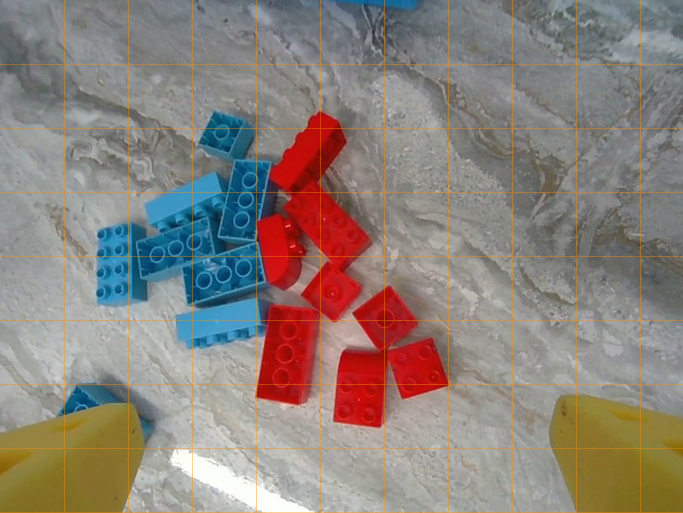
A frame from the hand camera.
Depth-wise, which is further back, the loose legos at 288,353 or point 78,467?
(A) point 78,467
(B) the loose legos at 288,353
B
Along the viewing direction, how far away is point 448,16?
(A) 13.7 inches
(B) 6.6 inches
A
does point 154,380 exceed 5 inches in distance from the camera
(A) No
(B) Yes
B
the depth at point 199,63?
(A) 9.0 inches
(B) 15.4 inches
B
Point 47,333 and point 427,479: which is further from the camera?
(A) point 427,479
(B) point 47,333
B
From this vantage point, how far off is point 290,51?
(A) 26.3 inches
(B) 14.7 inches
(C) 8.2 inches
B
